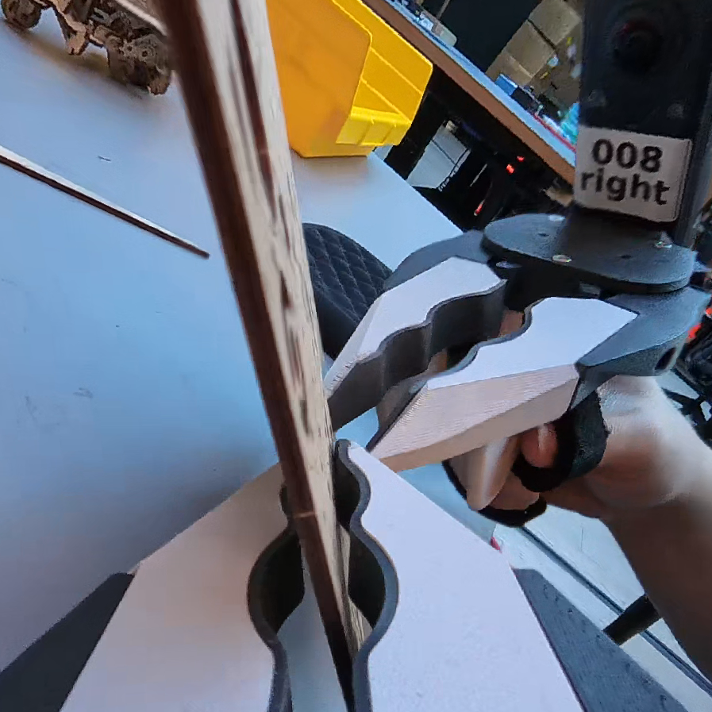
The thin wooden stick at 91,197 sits 12.3in from the camera.
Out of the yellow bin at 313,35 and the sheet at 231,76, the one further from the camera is the yellow bin.
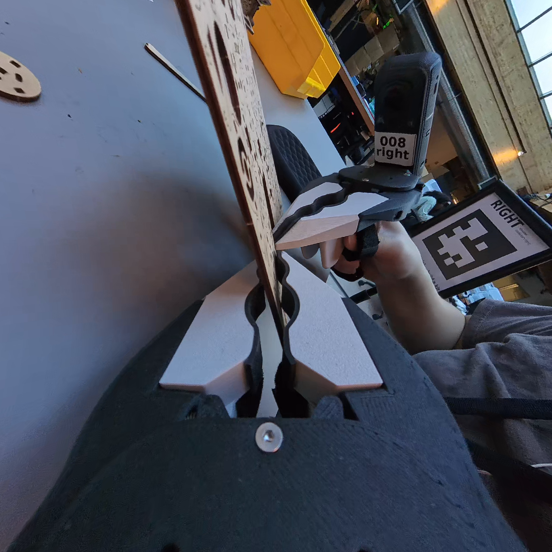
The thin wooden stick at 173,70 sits 8.3in from the camera.
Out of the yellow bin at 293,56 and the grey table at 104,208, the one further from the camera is the yellow bin.
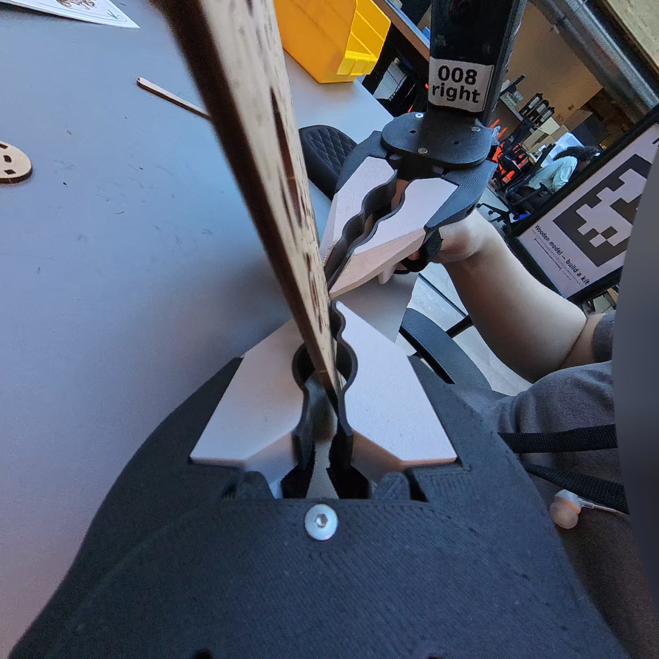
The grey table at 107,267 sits 5.3in from the camera.
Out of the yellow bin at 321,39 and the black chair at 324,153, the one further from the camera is the yellow bin.
